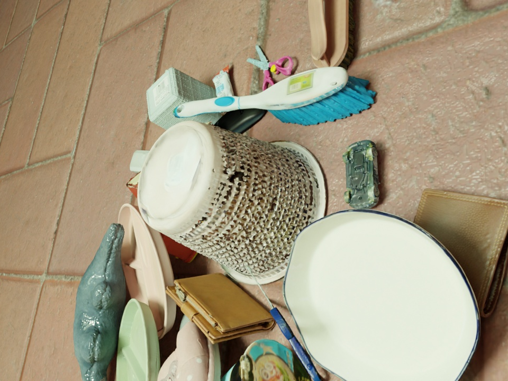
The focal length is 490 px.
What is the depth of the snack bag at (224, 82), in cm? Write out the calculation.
Opposite edges: (227, 65), (230, 96)
Physical size parallel to the image plane ≈ 5.7 cm
Size in the image = √((230 - 227)² + (96 - 65)²) = 31 px
Distance = focal length × physical size / size in the image = 490 × 5.7 / 31 = 90.1 cm
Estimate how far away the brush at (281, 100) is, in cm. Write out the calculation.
Opposite edges: (182, 117), (357, 78)
Physical size parallel to the image plane ≈ 27.1 cm
Size in the image = √((357 - 182)² + (117 - 78)²) = 179 px
Distance = focal length × physical size / size in the image = 490 × 27.1 / 179 = 74.2 cm
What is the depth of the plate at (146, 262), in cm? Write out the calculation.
Opposite edges: (132, 205), (160, 338)
Physical size parallel to the image plane ≈ 22.6 cm
Size in the image = √((160 - 132)² + (338 - 205)²) = 136 px
Distance = focal length × physical size / size in the image = 490 × 22.6 / 136 = 81.4 cm
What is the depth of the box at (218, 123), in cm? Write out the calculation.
Opposite edges: (125, 184), (222, 116)
Physical size parallel to the image plane ≈ 19.7 cm
Size in the image = √((222 - 125)² + (184 - 116)²) = 118 px
Distance = focal length × physical size / size in the image = 490 × 19.7 / 118 = 81.8 cm
